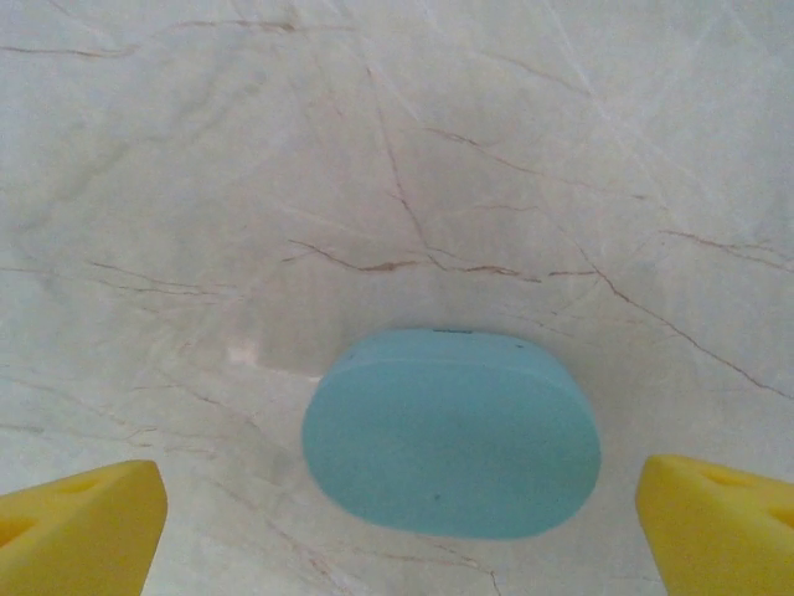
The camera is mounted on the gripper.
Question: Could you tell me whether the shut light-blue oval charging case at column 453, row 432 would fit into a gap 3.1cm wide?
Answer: Nope

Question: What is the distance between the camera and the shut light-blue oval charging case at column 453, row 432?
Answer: 9.3cm

